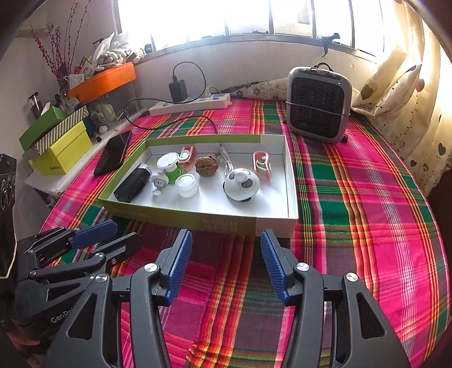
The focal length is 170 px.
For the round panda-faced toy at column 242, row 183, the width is 4cm.
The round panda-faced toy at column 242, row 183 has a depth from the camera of 20cm.
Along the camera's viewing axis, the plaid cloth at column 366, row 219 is 16cm out.
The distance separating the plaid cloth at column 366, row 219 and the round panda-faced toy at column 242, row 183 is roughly 17cm.
